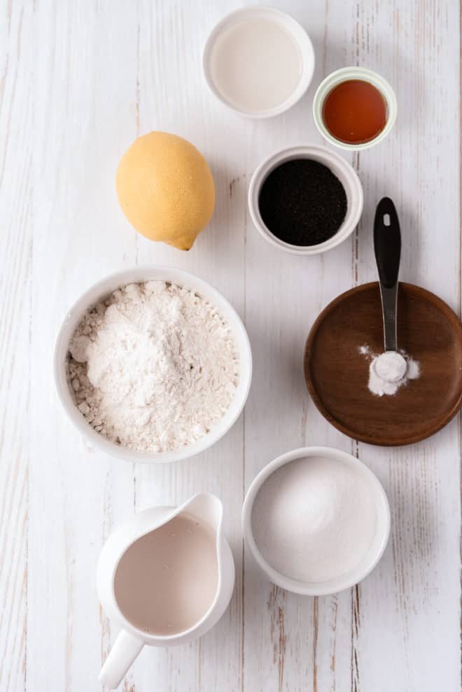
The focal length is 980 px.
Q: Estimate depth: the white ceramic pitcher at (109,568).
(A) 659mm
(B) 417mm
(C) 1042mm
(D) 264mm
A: A
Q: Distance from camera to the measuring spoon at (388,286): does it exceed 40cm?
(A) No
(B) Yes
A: B
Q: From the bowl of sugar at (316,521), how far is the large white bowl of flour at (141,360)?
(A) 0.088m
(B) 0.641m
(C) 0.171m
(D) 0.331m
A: C
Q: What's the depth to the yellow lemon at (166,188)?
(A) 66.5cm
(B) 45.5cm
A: A
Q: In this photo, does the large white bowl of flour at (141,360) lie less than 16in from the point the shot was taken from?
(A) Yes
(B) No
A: B
